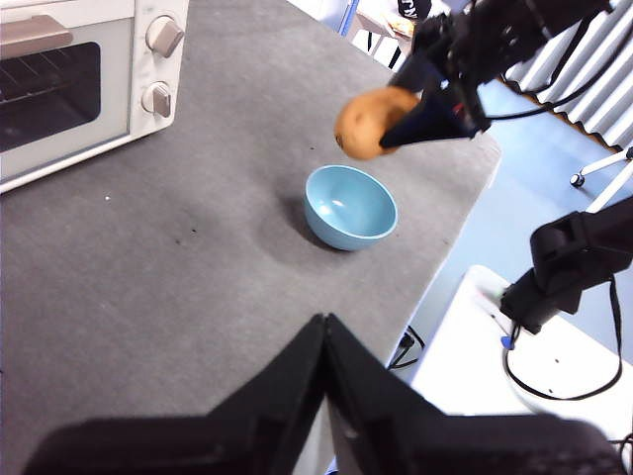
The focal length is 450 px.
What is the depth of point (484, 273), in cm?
63.2
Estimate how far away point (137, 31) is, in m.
0.421
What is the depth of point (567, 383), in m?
0.545
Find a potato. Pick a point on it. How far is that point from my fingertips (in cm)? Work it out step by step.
Where the fingertips would meet: at (327, 346), depth ≈ 12.3 cm
Potato: at (374, 111), depth ≈ 39.0 cm
Forward = object depth − fingertip depth = 39.0 − 12.3 = 26.7 cm
Right of the fingertips ≈ 4.3 cm
Down from the fingertips ≈ -14.0 cm
Straight-line distance = √(forward² + right² + down²) = √(26.7² + 4.3² + (-14.0)²) = 30.5 cm
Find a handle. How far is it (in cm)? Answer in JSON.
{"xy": [38, 34], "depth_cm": 32.9}
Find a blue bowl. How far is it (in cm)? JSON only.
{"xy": [350, 208], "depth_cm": 60.0}
